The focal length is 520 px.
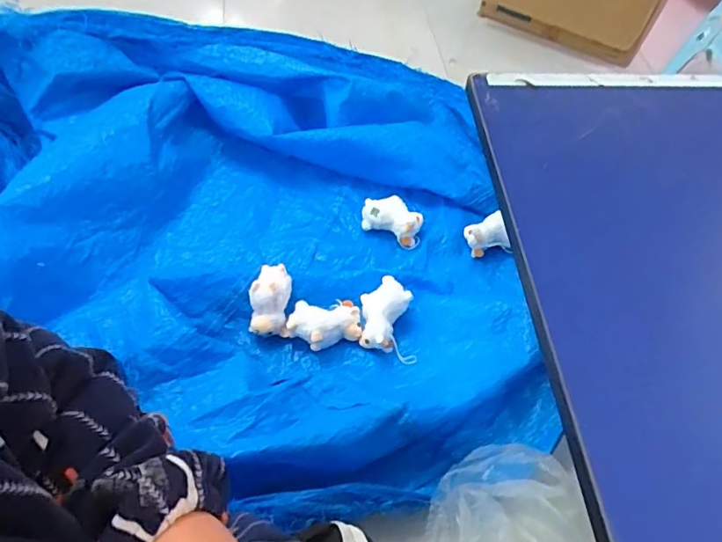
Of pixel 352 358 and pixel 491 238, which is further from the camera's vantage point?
pixel 491 238

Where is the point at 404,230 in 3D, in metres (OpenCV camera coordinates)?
(0.086, -0.079, 1.032)

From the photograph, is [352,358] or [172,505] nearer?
[172,505]

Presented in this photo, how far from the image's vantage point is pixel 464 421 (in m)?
0.836

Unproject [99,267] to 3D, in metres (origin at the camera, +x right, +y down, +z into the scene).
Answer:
(-0.442, -0.005, 0.879)

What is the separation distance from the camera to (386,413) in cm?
72.5

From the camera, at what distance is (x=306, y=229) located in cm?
105.6

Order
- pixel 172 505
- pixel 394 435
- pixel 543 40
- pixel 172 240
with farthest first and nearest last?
pixel 543 40 → pixel 172 240 → pixel 394 435 → pixel 172 505

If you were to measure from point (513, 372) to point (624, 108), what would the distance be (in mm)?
460

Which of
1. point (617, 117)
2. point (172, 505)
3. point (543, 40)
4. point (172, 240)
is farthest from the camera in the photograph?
point (543, 40)

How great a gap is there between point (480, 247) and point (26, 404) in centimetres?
88.4

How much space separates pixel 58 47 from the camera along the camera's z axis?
0.967m

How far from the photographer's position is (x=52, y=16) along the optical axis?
36.95 inches

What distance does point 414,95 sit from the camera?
1233 millimetres

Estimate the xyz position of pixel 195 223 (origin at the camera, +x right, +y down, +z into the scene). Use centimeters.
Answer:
(-32.8, -9.3, 103.1)

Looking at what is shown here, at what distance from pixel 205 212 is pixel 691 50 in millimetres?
1244

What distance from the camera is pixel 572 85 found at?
1.546 feet

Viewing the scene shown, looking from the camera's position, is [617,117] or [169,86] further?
[169,86]

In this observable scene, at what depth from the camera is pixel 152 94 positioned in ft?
3.328

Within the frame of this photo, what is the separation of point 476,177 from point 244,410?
670mm

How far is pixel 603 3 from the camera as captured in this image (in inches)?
56.13

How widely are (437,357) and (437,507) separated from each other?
29.9 cm

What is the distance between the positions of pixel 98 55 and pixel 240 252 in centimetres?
46.0
